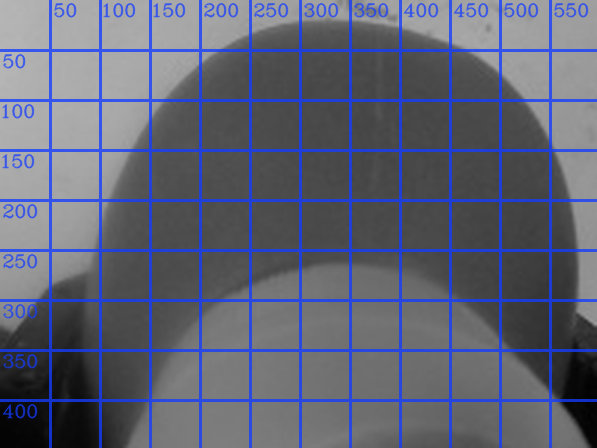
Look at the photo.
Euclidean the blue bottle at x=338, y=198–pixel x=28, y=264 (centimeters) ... 28.3
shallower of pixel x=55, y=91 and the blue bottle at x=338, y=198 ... blue bottle at x=338, y=198
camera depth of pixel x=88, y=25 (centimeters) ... 30.4
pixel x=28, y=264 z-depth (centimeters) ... 31.8
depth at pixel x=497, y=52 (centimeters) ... 31.3
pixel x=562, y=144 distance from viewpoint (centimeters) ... 31.8
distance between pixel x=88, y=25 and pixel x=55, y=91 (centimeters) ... 3.5
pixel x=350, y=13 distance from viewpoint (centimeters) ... 30.9
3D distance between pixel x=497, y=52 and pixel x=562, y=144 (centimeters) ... 5.3
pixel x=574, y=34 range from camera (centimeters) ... 31.3
